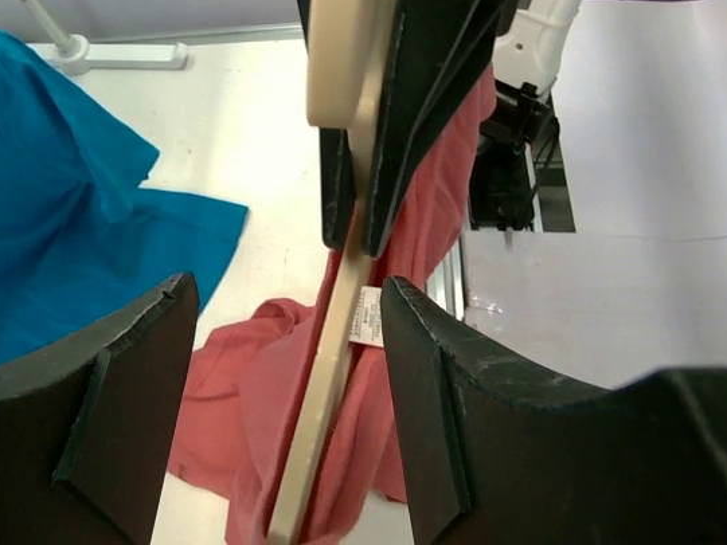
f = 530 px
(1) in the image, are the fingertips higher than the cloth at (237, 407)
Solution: yes
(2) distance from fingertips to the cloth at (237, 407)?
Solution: 43.6 cm
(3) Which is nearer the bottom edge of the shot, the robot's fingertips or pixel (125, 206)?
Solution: the robot's fingertips
